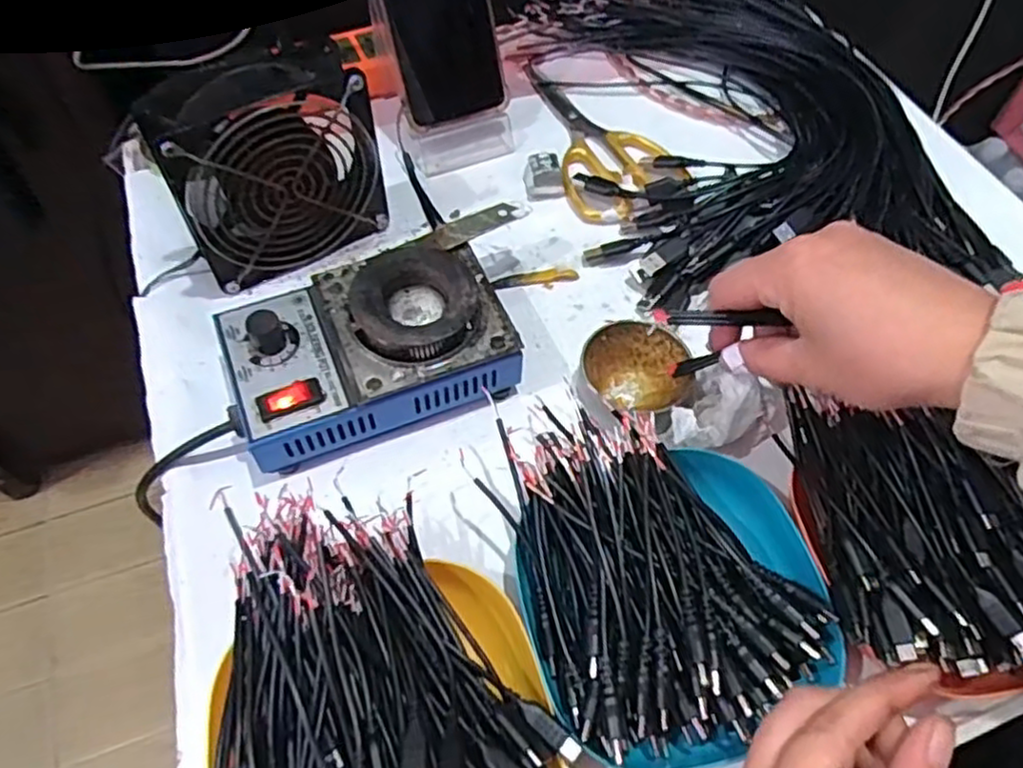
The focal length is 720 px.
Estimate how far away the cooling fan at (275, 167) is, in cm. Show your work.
Opposite edges: (171, 195), (371, 101)
Physical span ≈ 13.3 cm
Apparent span = √((371 - 171)² + (195 - 101)²) = 221 px
Distance = focal length · physical span / apparent span = 720 · 13.3 / 221 = 43.3 cm
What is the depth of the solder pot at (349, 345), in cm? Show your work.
Opposite edges: (230, 409), (506, 311)
Physical span ≈ 16.4 cm
Apparent span = √((506 - 230)² + (409 - 311)²) = 293 px
Distance = focal length · physical span / apparent span = 720 · 16.4 / 293 = 40.3 cm
